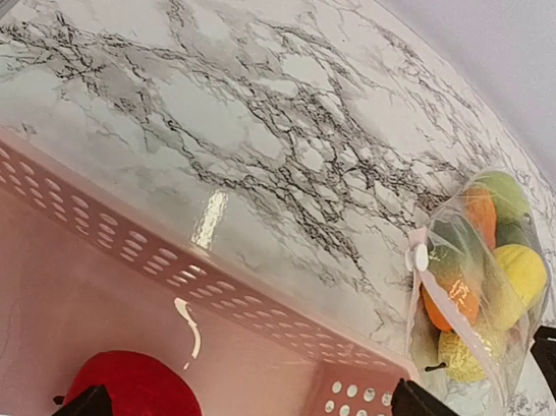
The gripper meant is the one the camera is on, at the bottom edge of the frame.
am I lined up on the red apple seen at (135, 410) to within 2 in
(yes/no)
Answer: no
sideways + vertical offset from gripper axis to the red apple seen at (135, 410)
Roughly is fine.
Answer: left by 5 cm, then down by 4 cm
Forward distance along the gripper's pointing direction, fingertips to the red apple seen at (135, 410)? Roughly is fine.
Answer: 2 cm
